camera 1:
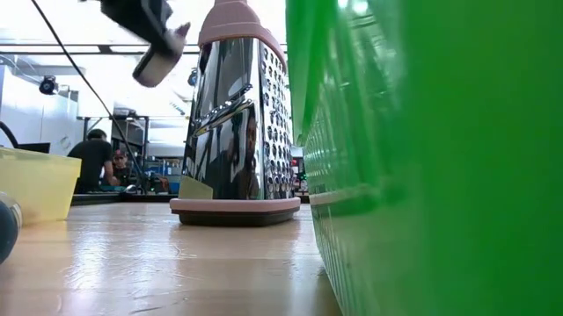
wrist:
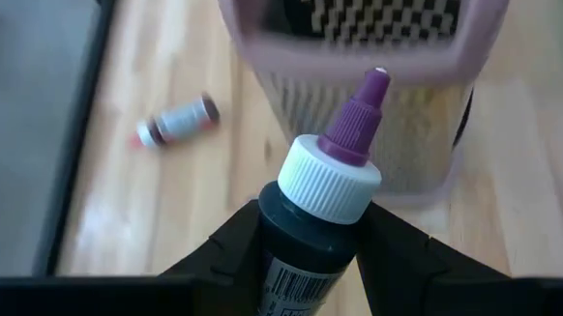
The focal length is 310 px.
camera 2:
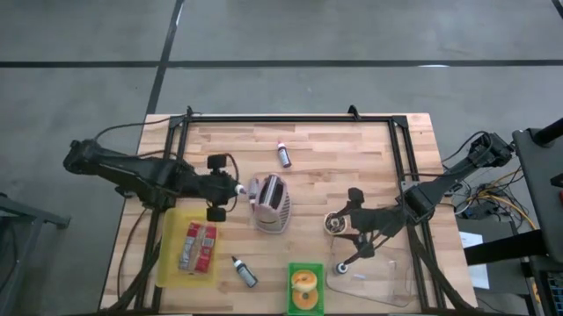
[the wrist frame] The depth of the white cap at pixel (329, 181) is 3.0 inches.
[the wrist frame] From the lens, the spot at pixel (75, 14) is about 79.4 inches away.
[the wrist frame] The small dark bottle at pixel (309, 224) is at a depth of 3.2 inches.
